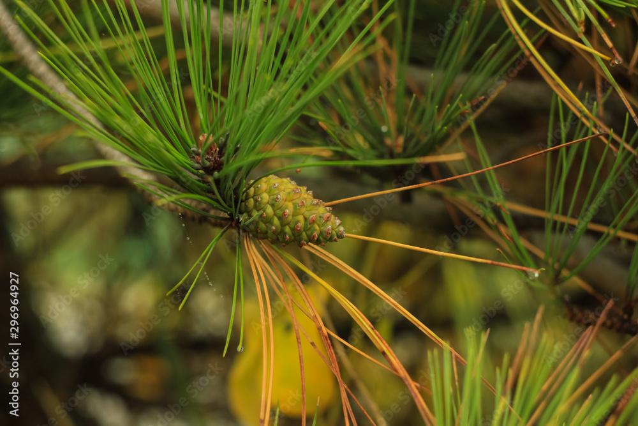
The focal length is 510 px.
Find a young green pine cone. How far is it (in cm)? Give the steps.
Pixel: (288, 214)
Endpoints: (242, 197), (345, 234)
Size in pixels = sqrt((345 - 242)^2 + (234 - 197)^2) = 109 px
True size: about 4.4 cm
Depth = focal length * true size / size in pixels = 510 * 4.4 / 109 = 20.6 cm
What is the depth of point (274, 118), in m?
0.192
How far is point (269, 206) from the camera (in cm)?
20.1
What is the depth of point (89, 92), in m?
0.179
